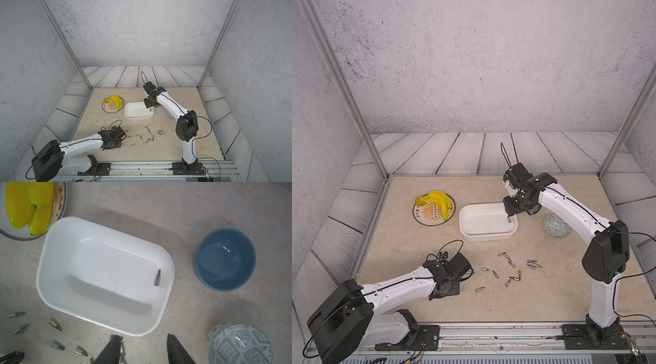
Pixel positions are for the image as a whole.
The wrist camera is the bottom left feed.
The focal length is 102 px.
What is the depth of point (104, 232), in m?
0.20
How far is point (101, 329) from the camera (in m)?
0.26
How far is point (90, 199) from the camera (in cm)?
24.7
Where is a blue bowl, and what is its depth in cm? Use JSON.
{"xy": [246, 270], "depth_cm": 20.6}
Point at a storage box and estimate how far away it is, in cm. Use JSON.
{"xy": [45, 258], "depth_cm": 18.7}
